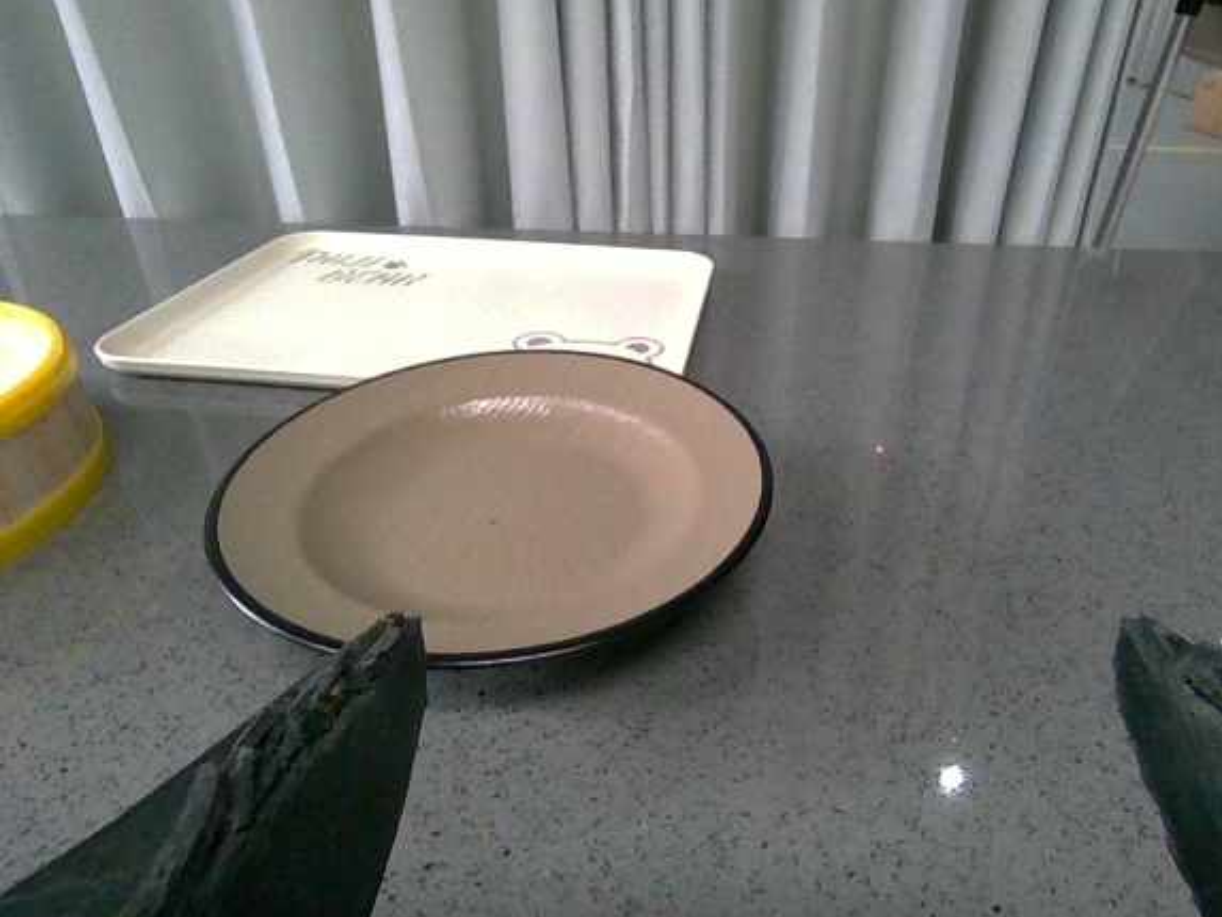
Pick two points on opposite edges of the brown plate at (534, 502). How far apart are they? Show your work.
Physical span ≈ 21.4 cm
Edges: (207, 549), (768, 469)
Apparent span = √((768 − 207)² + (549 − 469)²) = 567 px
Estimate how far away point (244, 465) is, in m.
0.353
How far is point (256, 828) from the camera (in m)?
0.067
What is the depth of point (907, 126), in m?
0.753
